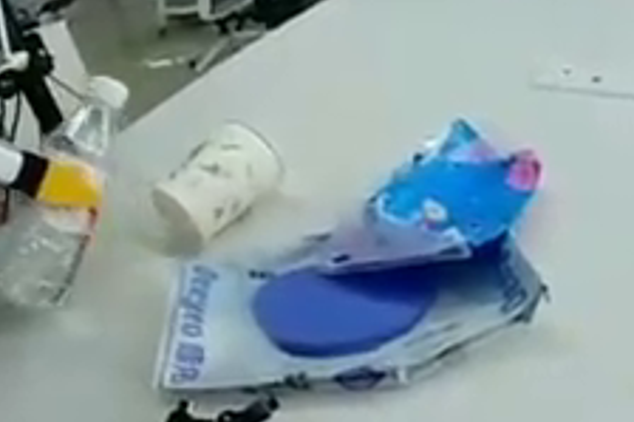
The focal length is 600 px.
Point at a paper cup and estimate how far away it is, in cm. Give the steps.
Location: (230, 174)
Endpoints: (190, 159), (237, 216)
Size in the image = √((237 − 190)² + (216 − 159)²) = 74 px
True size ≈ 5.3 cm
Depth = focal length × true size / size in the image = 600 × 5.3 / 74 = 43.0 cm
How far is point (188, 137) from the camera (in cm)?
61.2
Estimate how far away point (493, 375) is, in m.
0.276
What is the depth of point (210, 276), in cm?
37.4
